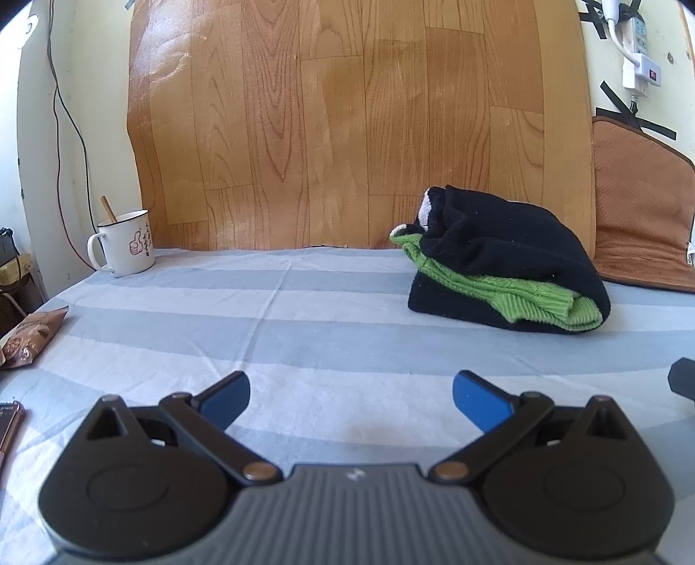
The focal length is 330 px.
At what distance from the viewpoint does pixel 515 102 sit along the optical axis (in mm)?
354

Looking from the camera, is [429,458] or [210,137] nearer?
[429,458]

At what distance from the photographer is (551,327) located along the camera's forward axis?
0.240 m

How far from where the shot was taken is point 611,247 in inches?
15.76

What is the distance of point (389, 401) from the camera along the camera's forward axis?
0.617ft

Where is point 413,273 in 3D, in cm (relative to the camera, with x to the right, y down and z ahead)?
(6.8, -2.7, 36.8)

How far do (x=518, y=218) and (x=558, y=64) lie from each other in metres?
0.309

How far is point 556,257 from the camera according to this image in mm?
225

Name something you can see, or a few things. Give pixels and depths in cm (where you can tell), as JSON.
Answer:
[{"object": "phone", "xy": [8, 423]}, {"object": "snack packet", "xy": [31, 336]}, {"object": "blue-striped sheet", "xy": [304, 330], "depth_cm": 26.1}, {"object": "white enamel mug", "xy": [126, 244], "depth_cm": 37.2}, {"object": "wood-pattern sheet", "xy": [348, 130], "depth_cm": 40.5}]

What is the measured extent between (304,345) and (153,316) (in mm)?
171

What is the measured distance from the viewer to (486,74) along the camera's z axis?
13.51 inches

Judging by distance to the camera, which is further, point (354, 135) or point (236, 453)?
point (354, 135)

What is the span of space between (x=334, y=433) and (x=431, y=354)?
0.315 feet

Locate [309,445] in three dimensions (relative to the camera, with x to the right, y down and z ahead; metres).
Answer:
(-0.024, 0.079, 0.159)

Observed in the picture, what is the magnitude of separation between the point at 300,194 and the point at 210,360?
30.0cm

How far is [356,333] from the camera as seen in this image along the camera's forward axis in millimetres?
256

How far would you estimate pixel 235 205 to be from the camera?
0.465 m

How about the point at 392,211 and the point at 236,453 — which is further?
the point at 392,211
